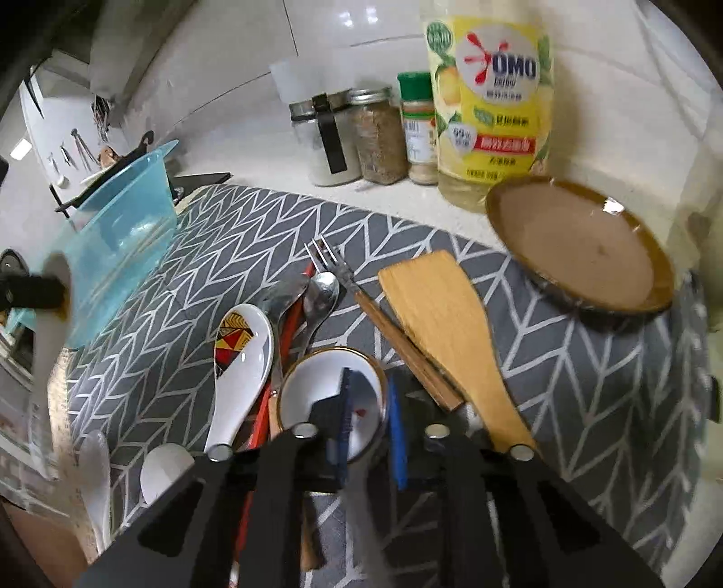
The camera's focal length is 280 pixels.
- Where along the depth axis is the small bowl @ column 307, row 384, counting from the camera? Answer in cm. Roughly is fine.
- Roughly 12 cm.
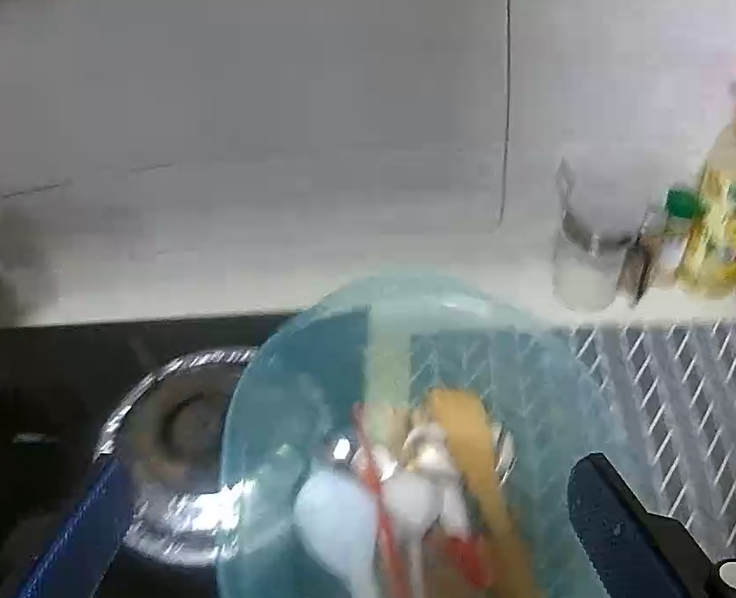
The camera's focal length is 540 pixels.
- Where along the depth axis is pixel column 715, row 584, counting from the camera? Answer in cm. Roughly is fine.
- Roughly 6 cm.
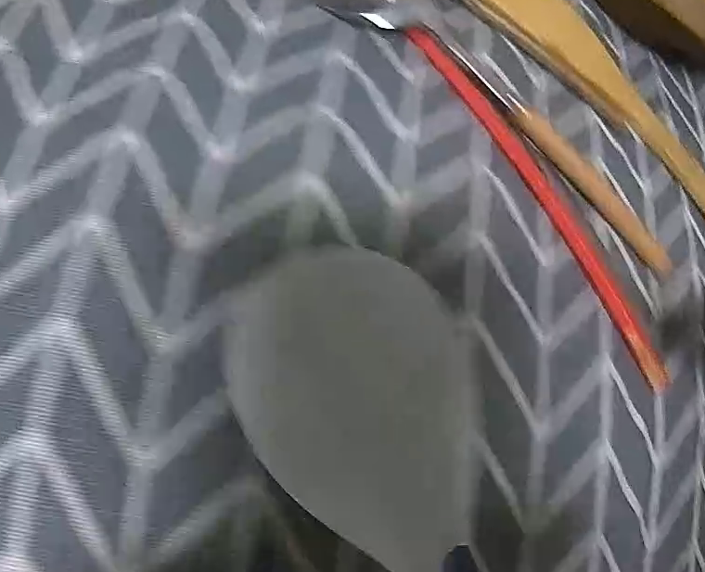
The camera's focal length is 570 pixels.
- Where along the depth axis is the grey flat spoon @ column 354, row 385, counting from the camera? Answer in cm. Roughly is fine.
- Roughly 15 cm.
